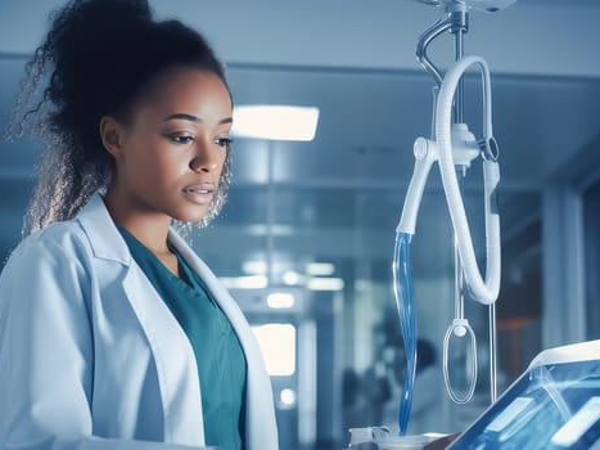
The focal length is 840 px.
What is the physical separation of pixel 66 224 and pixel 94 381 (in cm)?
21

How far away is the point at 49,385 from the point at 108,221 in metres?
0.28

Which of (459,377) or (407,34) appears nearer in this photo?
(407,34)

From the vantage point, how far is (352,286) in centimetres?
530

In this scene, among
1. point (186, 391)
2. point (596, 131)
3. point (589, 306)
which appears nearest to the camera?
point (186, 391)

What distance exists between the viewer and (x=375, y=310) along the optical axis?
528 cm

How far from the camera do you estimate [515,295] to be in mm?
5303

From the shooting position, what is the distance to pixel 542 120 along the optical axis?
3.93 meters

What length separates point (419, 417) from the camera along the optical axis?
16.6 feet

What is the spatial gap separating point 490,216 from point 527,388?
11.1 inches

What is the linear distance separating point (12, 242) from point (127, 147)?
15.1 ft

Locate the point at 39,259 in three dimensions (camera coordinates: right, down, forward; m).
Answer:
(-0.30, 0.04, 0.97)

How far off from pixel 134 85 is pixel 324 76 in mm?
2177

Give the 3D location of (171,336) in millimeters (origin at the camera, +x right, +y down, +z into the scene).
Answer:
(-158, 137, 1034)

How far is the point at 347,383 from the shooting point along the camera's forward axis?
520cm

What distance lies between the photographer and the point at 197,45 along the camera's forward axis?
1.23 meters

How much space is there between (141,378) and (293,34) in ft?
7.42

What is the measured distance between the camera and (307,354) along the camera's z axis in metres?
5.21

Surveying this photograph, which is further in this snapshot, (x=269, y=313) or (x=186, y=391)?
(x=269, y=313)

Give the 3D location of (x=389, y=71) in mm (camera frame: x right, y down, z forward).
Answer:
(342, -584, 3169)

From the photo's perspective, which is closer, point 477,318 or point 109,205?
point 109,205

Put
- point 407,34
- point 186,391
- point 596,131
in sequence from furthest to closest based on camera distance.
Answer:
point 596,131 > point 407,34 > point 186,391

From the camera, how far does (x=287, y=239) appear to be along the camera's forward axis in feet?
17.6
